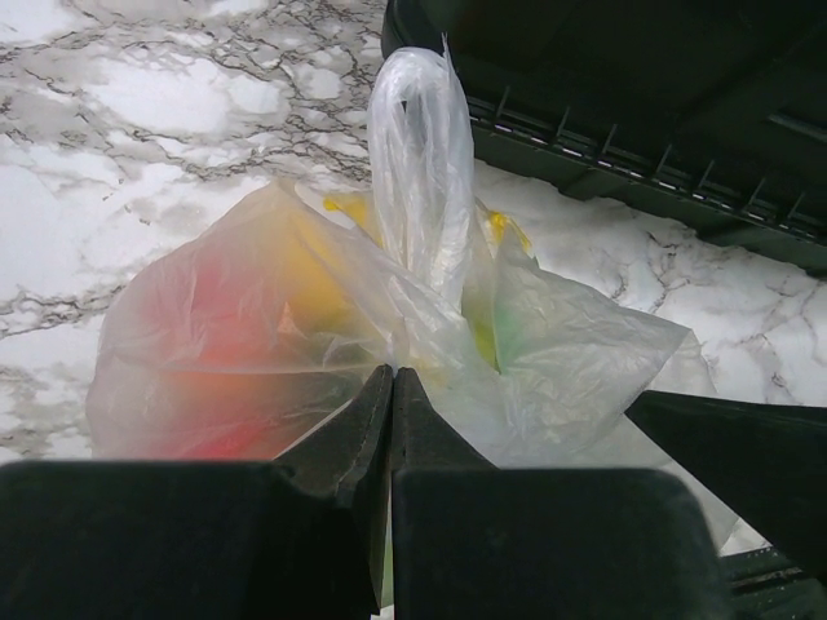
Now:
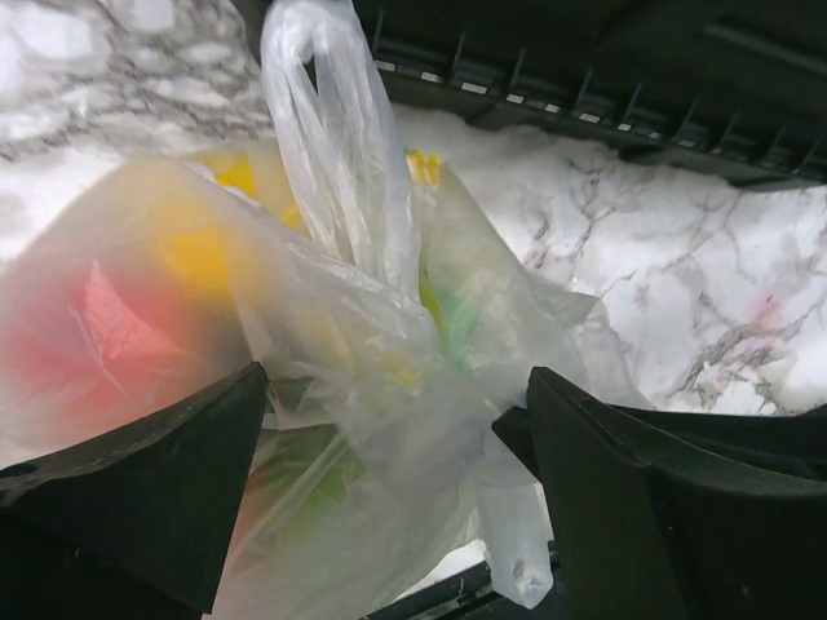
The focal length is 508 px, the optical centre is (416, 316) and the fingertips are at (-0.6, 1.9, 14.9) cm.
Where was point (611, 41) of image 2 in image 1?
[688, 124]
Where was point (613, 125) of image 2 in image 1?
[687, 194]
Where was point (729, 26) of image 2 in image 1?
[788, 116]
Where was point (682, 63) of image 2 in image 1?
[750, 146]
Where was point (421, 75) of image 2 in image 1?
[530, 139]
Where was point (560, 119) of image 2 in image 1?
[640, 187]
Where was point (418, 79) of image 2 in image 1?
[526, 142]
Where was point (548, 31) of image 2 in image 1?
[636, 113]
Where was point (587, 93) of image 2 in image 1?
[666, 164]
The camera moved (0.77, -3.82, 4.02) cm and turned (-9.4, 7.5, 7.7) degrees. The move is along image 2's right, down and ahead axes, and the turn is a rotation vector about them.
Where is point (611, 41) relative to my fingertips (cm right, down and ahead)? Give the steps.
In image 1: (688, 124)
Lens distortion: small
Without the rotation = (688, 124) rotated by (9.4, -7.5, -7.7) degrees = (592, 4)
Disparity in y = 4 - 41 = -37 px
Pixels from centre = 4 - 316 = -312 px
Depth = (focal length * move down - pixels from centre * move ahead) / disparity = (508 * (-3.82) - (-312) * 4.02) / (-37) = (-1940.56 - (-1254.24)) / (-37) = -686.32 / (-37) = 18.5 cm
Right of the camera = (x - centre x) * depth / focal length = (611 - 416) * 18.5 / 508 = 7.1 cm
Down from the camera = (y - centre y) * depth / focal length = (41 - 316) * 18.5 / 508 = -10.0 cm
Offset = (right, down, depth) - fingertips = (7.1, -10.0, 18.5) - (-0.6, 1.9, 14.9) = (7.7, -11.9, 3.6) cm
If I closed now, would that point be between the fingertips? no
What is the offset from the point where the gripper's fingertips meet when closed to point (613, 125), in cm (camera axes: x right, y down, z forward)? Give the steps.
In image 1: (687, 194)
Lens distortion: small
Without the rotation = (687, 194) rotated by (9.4, -7.5, -7.7) degrees = (596, 80)
Disparity in y = 80 - 125 = -45 px
Pixels from centre = 80 - 316 = -236 px
Depth = (focal length * move down - pixels from centre * move ahead) / disparity = (508 * (-3.82) - (-236) * 4.02) / (-45) = (-1940.56 - (-948.72)) / (-45) = -991.84 / (-45) = 22.0 cm
Right of the camera = (x - centre x) * depth / focal length = (613 - 416) * 22.0 / 508 = 8.5 cm
Down from the camera = (y - centre y) * depth / focal length = (125 - 316) * 22.0 / 508 = -8.3 cm
Offset = (right, down, depth) - fingertips = (8.5, -8.3, 22.0) - (-0.6, 1.9, 14.9) = (9.1, -10.2, 7.1) cm
If I closed now, would that point be between the fingertips? no
